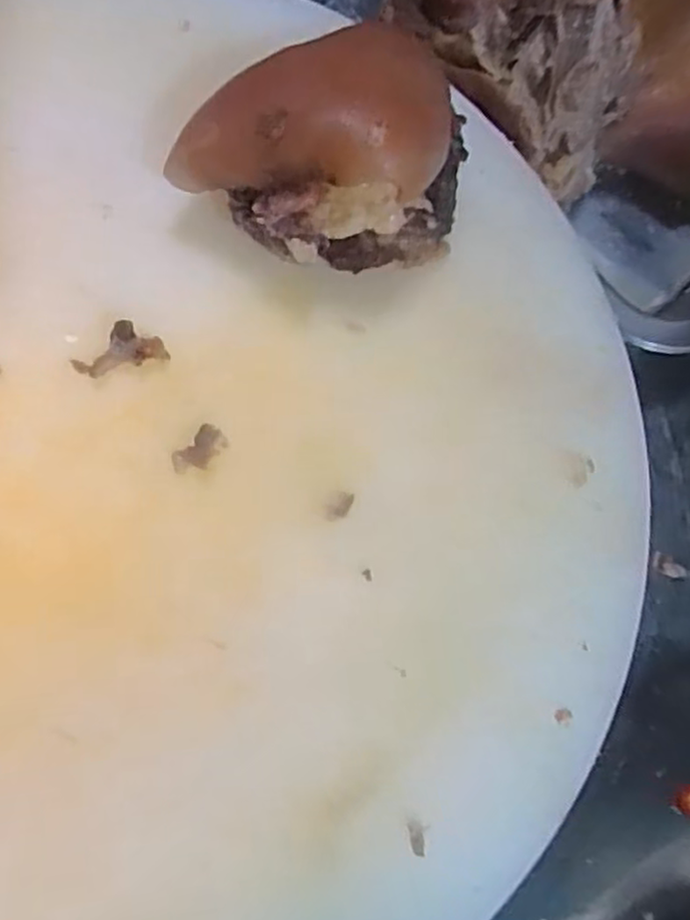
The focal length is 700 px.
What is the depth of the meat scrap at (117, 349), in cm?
22.6
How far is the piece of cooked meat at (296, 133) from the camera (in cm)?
21.9
